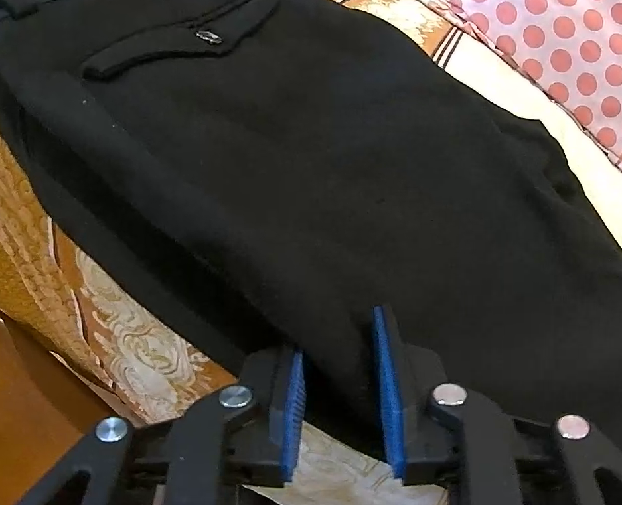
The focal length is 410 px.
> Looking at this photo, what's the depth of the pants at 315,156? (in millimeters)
Close to 161 mm.
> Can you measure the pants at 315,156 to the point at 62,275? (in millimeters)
It's about 127 mm.
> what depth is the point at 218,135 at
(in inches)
About 5.5 in from the camera.
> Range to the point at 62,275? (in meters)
About 0.162 m from the camera.
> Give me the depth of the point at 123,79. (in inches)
Maybe 5.2 in.
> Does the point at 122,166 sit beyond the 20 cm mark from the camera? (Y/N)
N
